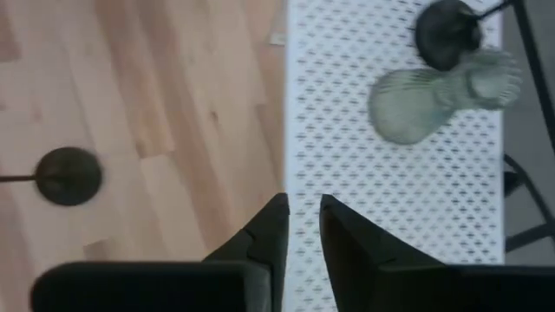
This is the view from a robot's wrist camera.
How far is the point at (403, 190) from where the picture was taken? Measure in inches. It's about 10.0 inches away.
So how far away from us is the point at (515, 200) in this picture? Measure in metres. Depth: 1.462 metres.
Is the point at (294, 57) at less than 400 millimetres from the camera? Yes
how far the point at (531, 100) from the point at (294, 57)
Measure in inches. Roughly 72.9 inches.
